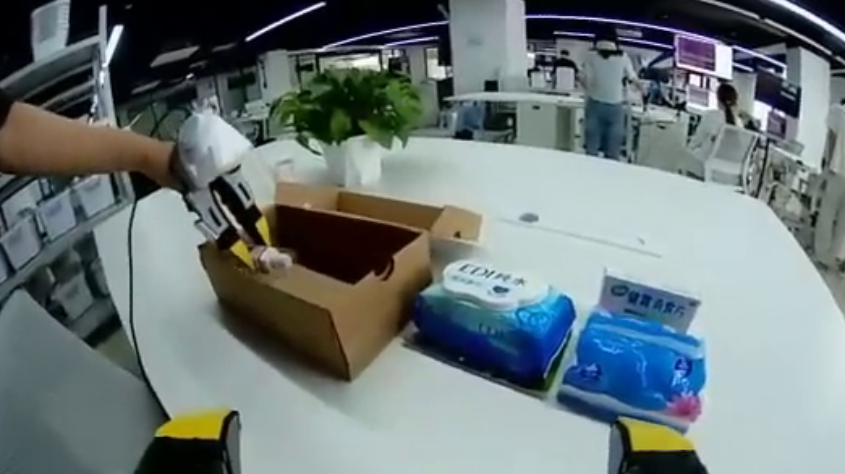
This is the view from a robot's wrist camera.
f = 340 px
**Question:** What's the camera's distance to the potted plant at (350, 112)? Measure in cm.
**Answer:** Roughly 71 centimeters.

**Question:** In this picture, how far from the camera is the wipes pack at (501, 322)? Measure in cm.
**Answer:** 29 centimeters from the camera.

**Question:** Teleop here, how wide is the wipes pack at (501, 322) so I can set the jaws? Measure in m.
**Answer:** Around 0.10 meters, I'd say.

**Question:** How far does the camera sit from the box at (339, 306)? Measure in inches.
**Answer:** 11 inches.

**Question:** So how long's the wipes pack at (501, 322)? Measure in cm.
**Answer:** It measures roughly 15 centimeters.

